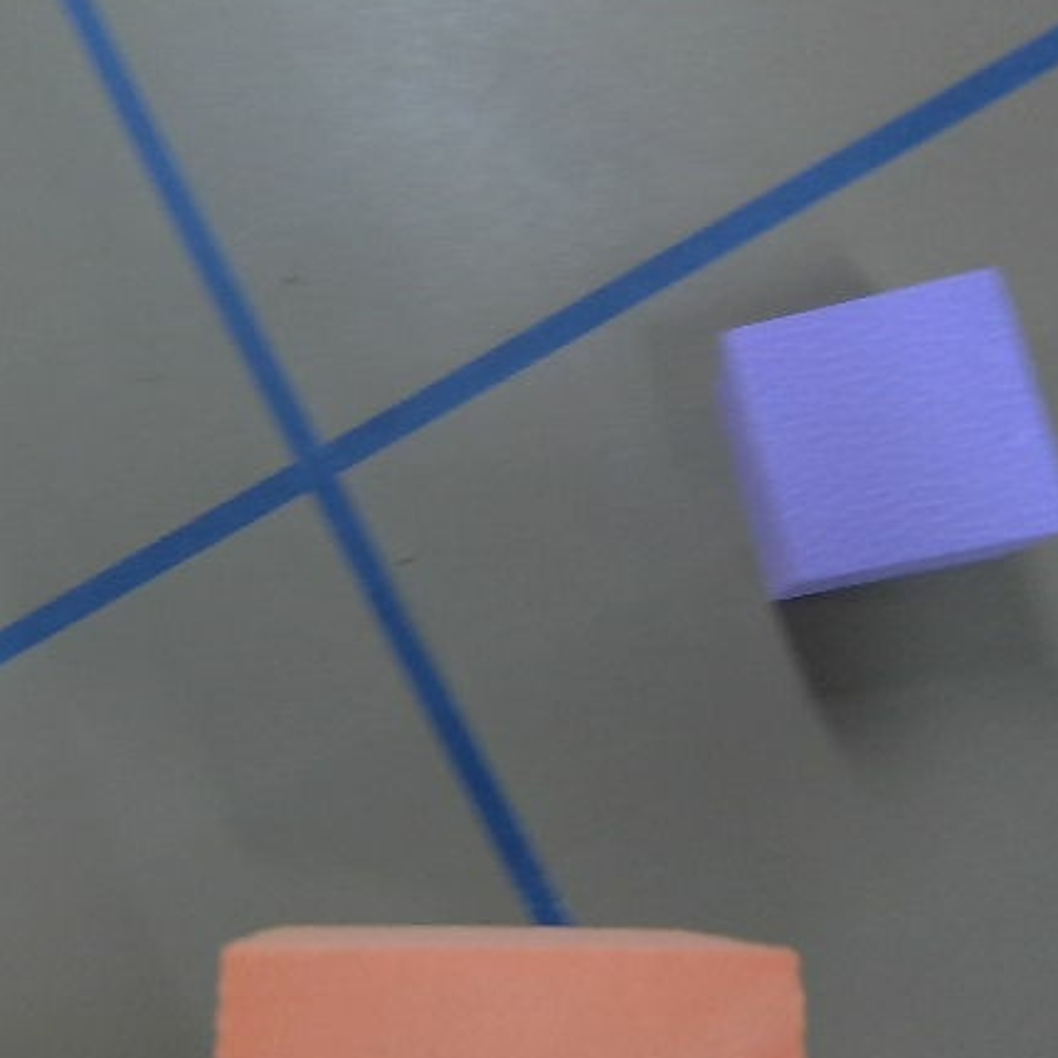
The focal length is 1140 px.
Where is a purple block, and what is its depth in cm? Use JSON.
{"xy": [889, 422], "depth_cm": 25.5}
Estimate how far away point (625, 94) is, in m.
0.339
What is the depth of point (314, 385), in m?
0.350
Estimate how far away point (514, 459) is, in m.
0.334
